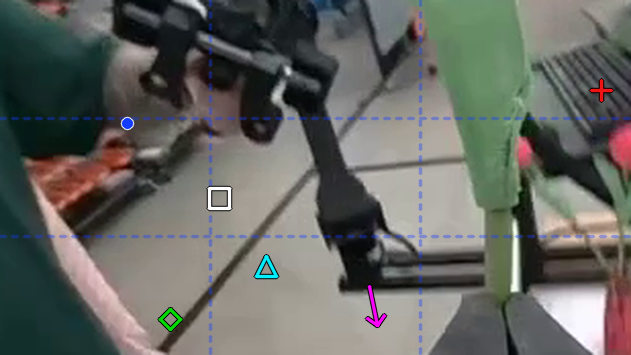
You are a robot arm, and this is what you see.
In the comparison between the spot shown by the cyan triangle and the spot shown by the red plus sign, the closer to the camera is the spot shown by the red plus sign.
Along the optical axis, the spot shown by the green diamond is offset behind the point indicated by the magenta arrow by 0.51 m.
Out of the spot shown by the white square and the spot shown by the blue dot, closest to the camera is the spot shown by the blue dot.
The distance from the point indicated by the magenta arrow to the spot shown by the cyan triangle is 0.82 m.
